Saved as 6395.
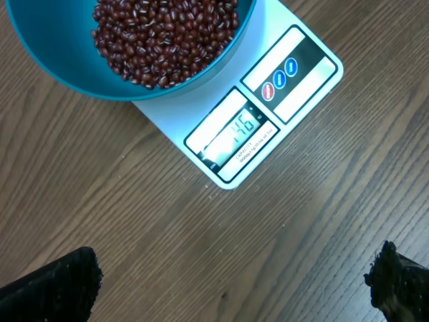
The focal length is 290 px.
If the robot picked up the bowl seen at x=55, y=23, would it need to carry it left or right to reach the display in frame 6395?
Right.
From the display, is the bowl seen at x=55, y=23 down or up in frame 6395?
Up.
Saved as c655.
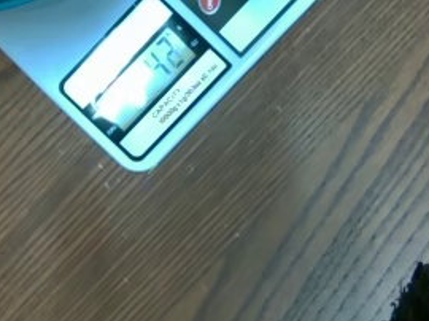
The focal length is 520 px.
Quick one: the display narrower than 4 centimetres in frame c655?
Yes.
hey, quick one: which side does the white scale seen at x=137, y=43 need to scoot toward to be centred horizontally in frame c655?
Right.
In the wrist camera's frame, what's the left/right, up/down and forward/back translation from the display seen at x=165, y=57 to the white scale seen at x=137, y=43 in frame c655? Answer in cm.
1.4 centimetres to the left, 0.7 centimetres up and 0.0 centimetres back.
